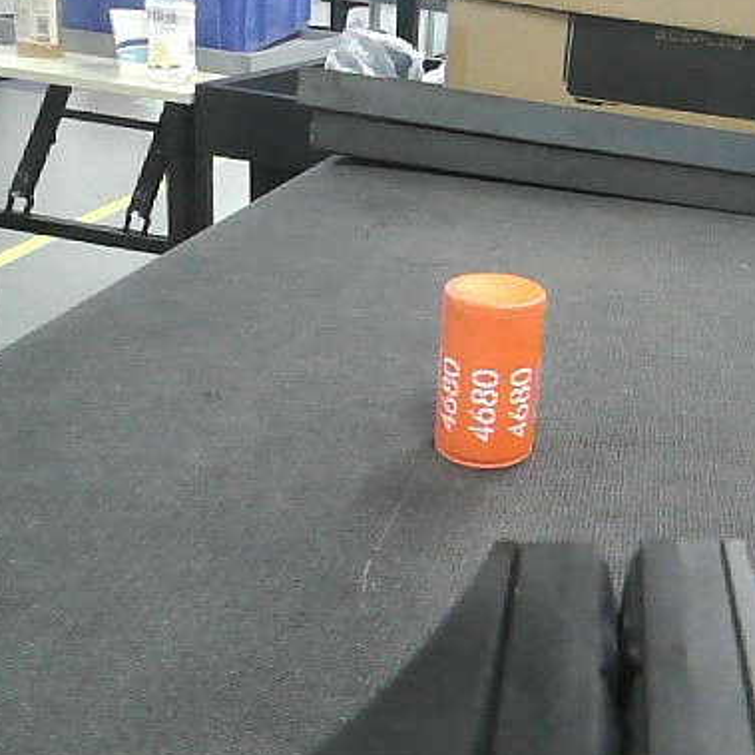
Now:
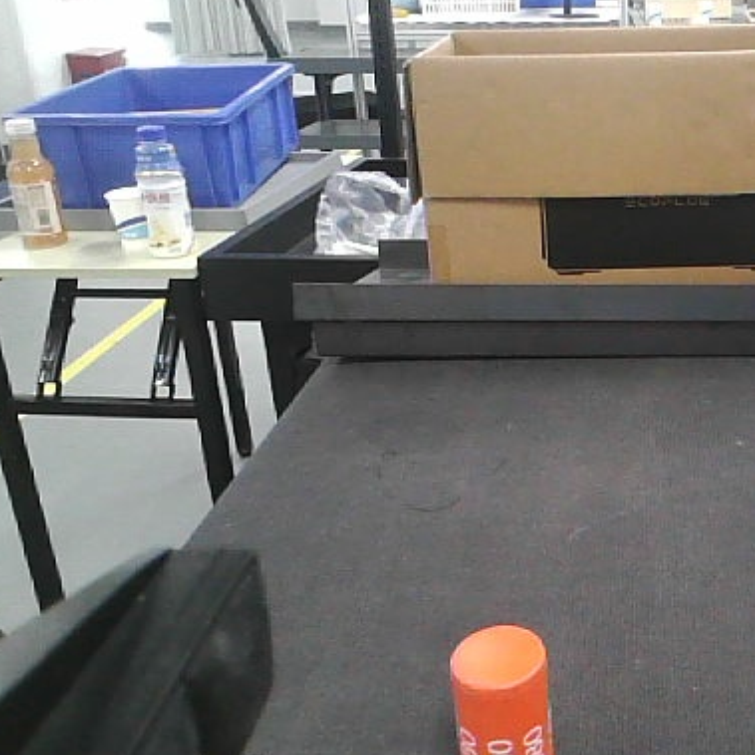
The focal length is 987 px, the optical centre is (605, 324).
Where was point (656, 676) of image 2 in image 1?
[645, 399]
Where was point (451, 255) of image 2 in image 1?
[467, 62]
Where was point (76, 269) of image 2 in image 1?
[69, 77]
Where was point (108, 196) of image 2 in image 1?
[113, 13]
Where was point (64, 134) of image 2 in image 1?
out of view
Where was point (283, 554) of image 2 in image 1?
[260, 273]
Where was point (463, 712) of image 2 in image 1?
[449, 336]
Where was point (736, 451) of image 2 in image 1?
[739, 271]
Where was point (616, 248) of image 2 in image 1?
[640, 81]
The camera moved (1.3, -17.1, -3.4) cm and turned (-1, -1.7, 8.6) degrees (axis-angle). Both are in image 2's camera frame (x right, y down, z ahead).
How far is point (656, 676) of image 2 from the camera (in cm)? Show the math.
Same point in image 1: (645, 399)
Lens distortion: small
Without the rotation = (645, 399) rotated by (1, 1.7, -8.6) degrees = (684, 373)
Disparity in y = 373 - 676 = -303 px
Pixels from centre = 373 - 324 = 49 px
Depth = (focal length · move down - pixels from centre · move ahead) / disparity = (987 · (-17.1) - 49 · (-3.4)) / (-303) = (-16877.7 - (-166.6)) / (-303) = -16711.1 / (-303) = 55.2 cm
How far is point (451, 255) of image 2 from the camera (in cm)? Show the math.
Same point in image 1: (467, 62)
Lens distortion: small
Without the rotation = (467, 62) rotated by (1, 1.7, -8.6) degrees = (457, 66)
Disparity in y = 66 - 255 = -189 px
Pixels from centre = 66 - 324 = -258 px
Depth = (focal length · move down - pixels from centre · move ahead) / disparity = (987 · (-17.1) - (-258) · (-3.4)) / (-189) = (-16877.7 - 877.2) / (-189) = -17754.9 / (-189) = 93.9 cm
